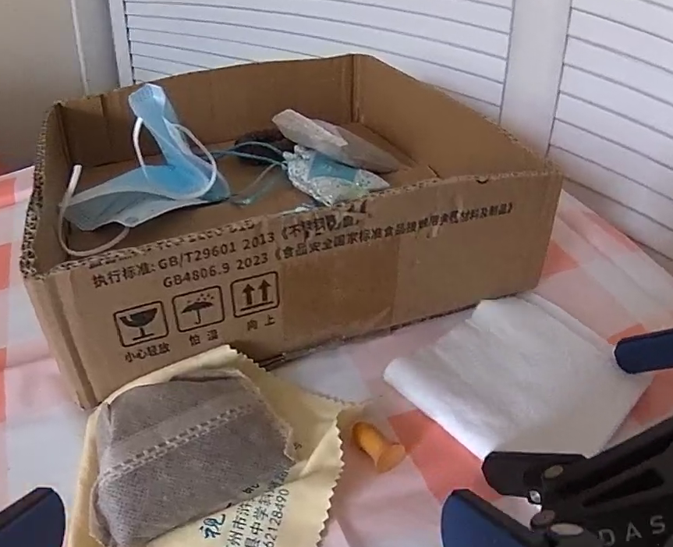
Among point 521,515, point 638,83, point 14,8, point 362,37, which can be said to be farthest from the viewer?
point 14,8

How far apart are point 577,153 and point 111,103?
386 millimetres

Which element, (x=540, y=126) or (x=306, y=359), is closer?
(x=306, y=359)

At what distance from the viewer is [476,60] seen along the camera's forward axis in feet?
1.787

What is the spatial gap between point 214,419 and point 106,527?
0.195 ft

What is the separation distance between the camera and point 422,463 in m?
0.231

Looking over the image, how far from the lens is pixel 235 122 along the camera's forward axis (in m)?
0.454

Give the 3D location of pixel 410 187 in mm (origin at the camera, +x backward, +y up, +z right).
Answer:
(-247, 37, 32)

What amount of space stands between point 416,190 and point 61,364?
0.167 metres

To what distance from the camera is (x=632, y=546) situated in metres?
0.140

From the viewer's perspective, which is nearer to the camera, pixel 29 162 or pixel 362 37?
pixel 362 37

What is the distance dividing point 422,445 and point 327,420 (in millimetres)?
42

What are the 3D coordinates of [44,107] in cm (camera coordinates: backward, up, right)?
(-94.4, 32.4, -52.2)

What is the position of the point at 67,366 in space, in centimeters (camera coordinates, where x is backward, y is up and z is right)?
(-22.0, -3.7, -11.1)

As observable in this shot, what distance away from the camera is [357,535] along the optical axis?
0.658 ft

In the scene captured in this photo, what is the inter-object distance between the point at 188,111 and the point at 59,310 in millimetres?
269

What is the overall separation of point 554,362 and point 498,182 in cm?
9.2

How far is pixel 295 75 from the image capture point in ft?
1.492

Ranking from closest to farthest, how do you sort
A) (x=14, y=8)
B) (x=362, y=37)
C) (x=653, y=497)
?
1. (x=653, y=497)
2. (x=362, y=37)
3. (x=14, y=8)

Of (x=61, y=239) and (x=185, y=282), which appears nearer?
(x=185, y=282)

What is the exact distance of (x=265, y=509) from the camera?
198 millimetres

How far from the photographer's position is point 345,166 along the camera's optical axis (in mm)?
362

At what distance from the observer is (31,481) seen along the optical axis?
0.210 m
